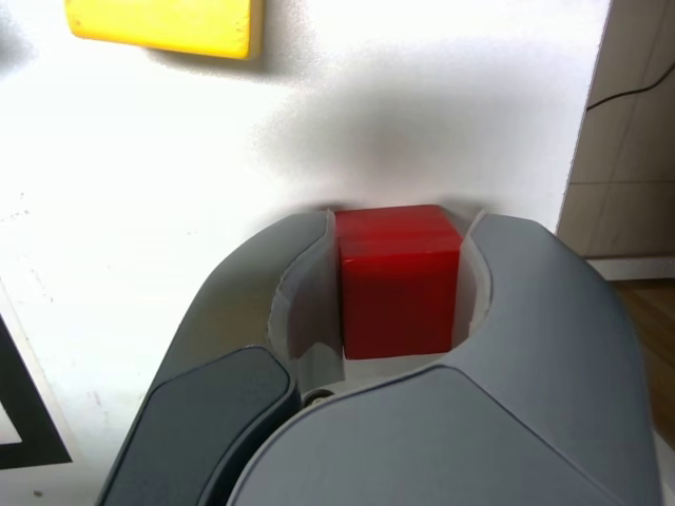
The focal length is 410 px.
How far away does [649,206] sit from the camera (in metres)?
1.023

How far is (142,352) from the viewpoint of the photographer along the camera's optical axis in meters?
0.180

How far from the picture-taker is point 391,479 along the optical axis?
0.050 m

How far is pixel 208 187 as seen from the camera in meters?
0.150

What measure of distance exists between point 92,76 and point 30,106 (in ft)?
0.078

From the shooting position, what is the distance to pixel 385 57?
0.135m

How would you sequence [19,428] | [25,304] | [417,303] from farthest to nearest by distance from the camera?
1. [19,428]
2. [25,304]
3. [417,303]

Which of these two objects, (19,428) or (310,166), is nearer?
(310,166)

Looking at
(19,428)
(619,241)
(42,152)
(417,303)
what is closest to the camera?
(417,303)

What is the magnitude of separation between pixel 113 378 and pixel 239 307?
138mm

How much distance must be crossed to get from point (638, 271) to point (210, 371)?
1.305 meters

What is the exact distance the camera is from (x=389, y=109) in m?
0.142

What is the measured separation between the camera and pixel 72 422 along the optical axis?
0.640 feet

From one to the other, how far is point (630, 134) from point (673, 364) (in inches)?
20.13

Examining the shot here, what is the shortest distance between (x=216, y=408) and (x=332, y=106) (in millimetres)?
108

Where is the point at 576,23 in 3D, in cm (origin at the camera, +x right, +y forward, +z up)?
(8.0, 13.4, 7.6)

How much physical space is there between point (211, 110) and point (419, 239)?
0.081 meters

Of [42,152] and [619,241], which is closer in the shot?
[42,152]

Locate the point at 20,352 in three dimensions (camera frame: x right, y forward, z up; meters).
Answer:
(-0.135, 0.175, -0.043)

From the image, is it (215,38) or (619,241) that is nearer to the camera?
(215,38)

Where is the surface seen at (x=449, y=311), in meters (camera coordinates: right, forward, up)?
(0.033, 0.119, -0.017)

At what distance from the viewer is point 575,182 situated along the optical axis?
982 mm

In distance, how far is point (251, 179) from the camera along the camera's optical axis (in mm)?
150
